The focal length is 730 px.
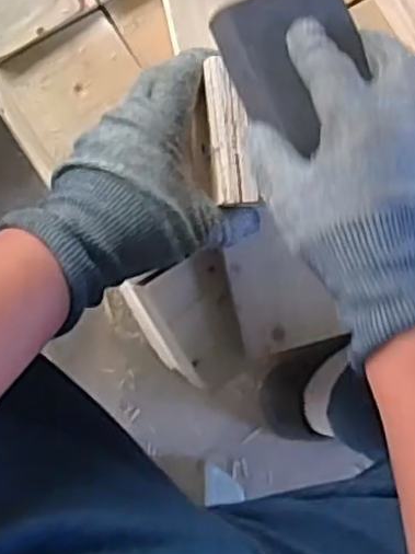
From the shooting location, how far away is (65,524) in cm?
37.0

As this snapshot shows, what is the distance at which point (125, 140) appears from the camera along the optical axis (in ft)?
1.392

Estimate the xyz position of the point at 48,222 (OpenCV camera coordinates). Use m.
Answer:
(-0.085, -0.030, 0.396)

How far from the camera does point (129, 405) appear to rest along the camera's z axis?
83.5 cm

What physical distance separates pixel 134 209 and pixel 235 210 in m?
0.071

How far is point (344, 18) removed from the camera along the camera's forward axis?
413 millimetres

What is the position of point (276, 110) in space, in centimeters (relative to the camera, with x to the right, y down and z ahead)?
(3.9, -9.5, 40.3)

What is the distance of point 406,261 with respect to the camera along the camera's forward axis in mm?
355

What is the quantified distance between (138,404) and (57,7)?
1.517 ft

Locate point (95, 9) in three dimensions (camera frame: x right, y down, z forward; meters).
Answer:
(-0.083, -0.198, 0.522)

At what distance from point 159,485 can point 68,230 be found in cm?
15.7

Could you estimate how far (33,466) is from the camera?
1.287 feet

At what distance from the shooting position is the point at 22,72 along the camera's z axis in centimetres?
51.4

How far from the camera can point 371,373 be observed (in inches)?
14.53

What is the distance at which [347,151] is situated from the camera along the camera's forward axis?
1.160ft

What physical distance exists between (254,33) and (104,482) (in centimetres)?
25.9
